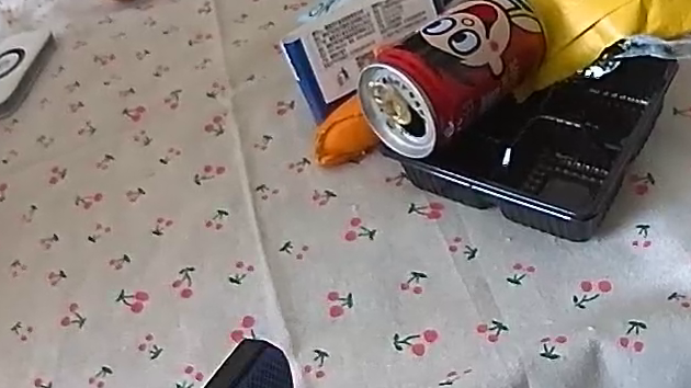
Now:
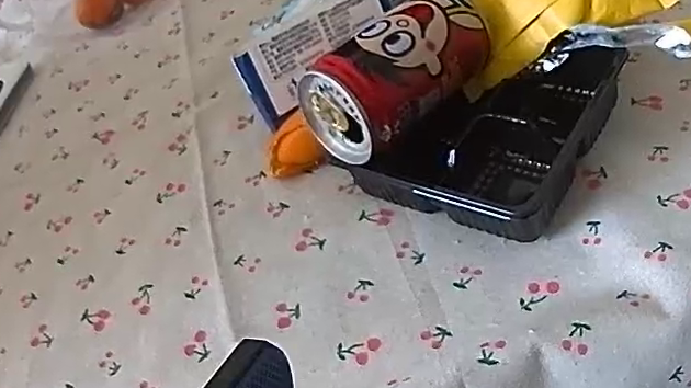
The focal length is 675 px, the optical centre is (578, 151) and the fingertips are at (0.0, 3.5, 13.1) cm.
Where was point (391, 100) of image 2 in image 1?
[456, 97]
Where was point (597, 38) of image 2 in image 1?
[649, 49]
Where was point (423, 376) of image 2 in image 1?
[485, 369]
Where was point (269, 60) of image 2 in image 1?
[320, 48]
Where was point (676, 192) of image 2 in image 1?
out of view
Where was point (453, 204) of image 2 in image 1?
[513, 202]
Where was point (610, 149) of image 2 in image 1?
[655, 156]
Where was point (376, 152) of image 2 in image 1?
[438, 147]
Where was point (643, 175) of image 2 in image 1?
[688, 183]
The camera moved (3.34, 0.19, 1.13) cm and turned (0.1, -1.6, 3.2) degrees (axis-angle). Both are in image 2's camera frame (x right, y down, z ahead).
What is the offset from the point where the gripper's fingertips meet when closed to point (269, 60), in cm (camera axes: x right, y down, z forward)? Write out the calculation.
Same point in image 1: (320, 48)
Lens distortion: too large to triangulate
Depth by eye: about 32.4 cm
Right of the camera: about -16.2 cm
Down from the camera: about -4.8 cm
Offset = (right, down, depth) - fingertips = (-16.2, -4.8, 32.4) - (0.0, 3.5, 13.1) = (-16.2, -8.3, 19.3) cm
Would the fingertips close on that exact spot? no
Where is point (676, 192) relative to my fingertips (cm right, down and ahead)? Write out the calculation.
Same point in image 1: out of view, so can't triangulate
Depth by eye: about 30.5 cm
Right of the camera = (x - centre x) * depth / focal length = (676 - 578) * 30.5 / 675 = 4.4 cm
Down from the camera = (y - centre y) * depth / focal length = (192 - 151) * 30.5 / 675 = 1.9 cm
Offset = (right, down, depth) - fingertips = (4.4, 1.9, 30.5) - (0.0, 3.5, 13.1) = (4.4, -1.6, 17.4) cm
Would the fingertips close on that exact spot? no
